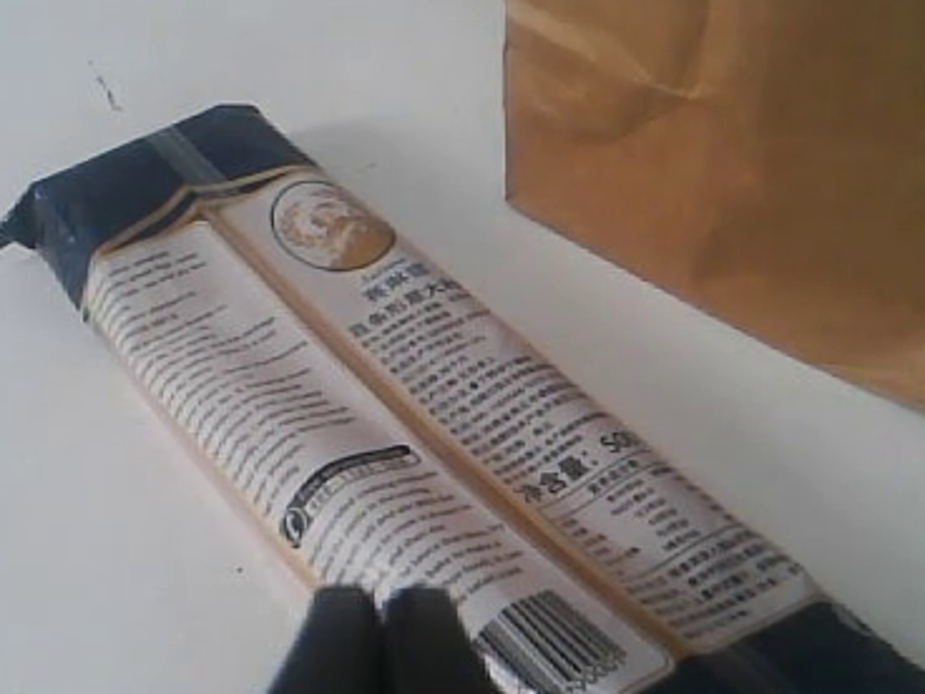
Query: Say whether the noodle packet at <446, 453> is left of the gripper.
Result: no
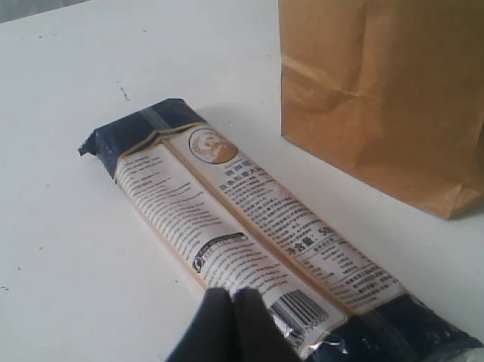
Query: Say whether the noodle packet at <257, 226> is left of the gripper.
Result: no
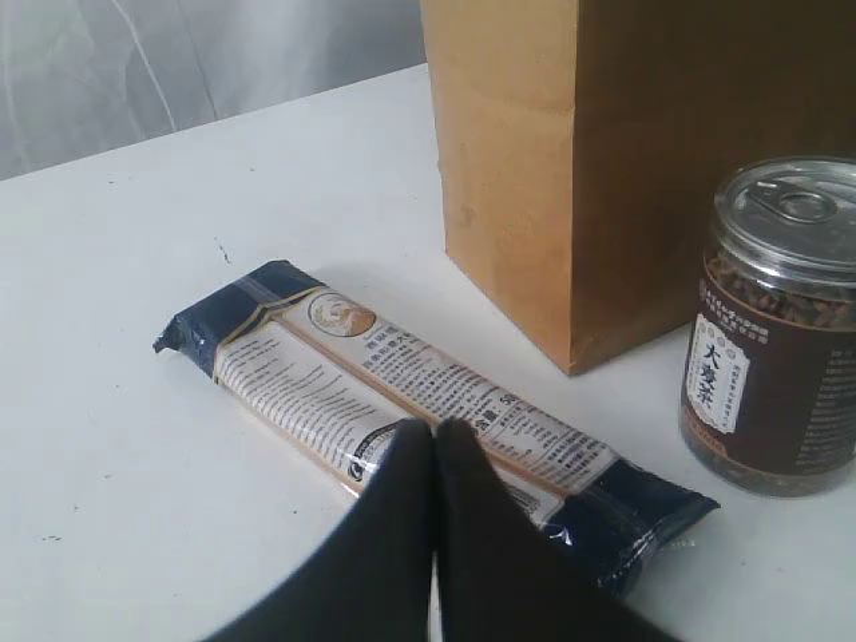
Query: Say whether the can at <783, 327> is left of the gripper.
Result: no
